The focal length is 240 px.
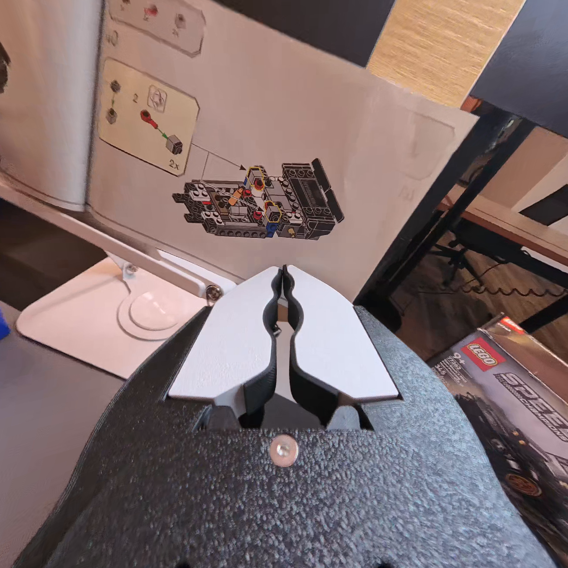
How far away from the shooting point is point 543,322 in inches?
64.46

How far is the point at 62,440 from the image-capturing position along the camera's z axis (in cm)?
19.8

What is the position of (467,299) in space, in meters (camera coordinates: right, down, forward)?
(1.652, 0.142, 2.141)

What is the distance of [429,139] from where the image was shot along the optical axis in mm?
106

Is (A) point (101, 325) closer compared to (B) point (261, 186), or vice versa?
(B) point (261, 186)

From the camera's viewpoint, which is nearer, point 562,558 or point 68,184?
point 68,184

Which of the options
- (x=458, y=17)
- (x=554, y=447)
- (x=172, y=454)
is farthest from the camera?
(x=554, y=447)

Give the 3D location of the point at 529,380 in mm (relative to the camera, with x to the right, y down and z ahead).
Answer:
(238, 94, 231)

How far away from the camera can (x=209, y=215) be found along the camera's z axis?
0.134m

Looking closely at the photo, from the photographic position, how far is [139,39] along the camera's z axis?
11.4 cm

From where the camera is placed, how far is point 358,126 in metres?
0.108

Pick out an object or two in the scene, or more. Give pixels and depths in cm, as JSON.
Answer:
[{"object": "grey table", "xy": [61, 408], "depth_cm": 21.1}, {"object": "white stand", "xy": [77, 319], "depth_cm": 26.6}, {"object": "dark toy box", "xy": [516, 396], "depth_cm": 24.3}, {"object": "booklet", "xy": [307, 123], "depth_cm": 11.0}, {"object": "brick model", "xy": [261, 203], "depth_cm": 12.6}]

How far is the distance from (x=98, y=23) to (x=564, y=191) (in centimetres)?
286.3

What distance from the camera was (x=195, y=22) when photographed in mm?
107

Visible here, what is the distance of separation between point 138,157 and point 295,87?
3.57 inches

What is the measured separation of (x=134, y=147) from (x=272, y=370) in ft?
0.459

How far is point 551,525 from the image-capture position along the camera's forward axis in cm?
24.6

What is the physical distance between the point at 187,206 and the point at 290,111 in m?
0.072
